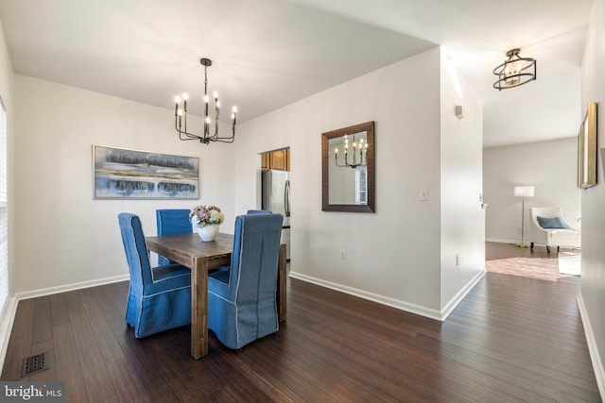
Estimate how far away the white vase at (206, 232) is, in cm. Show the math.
Edges: (196, 229), (219, 229)
Physical size ≈ 23.3 cm
Size in the image = 219 - 196 = 23 px
Focal length ≈ 270 px
Distance = focal length * physical size / size in the image = 270 * 23.3 / 23 = 273.5 cm
